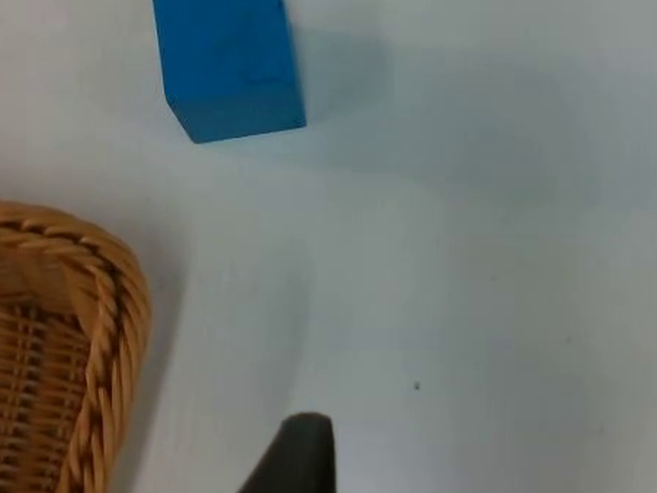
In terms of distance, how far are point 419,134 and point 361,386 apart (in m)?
0.11

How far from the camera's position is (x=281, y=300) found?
0.36 metres

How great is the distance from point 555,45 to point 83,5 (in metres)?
0.21

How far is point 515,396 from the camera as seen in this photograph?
1.142 ft

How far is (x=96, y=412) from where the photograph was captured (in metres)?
0.29

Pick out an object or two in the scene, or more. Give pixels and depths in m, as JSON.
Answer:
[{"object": "blue cube", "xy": [227, 50], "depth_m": 0.339}]

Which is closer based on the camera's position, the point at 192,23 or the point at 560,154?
the point at 192,23

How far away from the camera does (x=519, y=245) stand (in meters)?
0.36

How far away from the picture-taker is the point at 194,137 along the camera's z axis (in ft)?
1.23

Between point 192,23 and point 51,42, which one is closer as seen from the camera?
point 192,23

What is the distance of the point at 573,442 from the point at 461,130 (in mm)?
136

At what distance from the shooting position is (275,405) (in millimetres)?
354

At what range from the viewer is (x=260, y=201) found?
0.38 meters

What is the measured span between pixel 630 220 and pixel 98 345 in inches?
8.45

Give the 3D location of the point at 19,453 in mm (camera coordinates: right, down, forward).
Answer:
(-115, 77, 343)

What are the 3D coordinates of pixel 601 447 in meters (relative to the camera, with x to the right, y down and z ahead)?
(0.106, 0.078, 0.341)

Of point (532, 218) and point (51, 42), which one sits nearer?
point (532, 218)

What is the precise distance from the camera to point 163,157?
383 mm
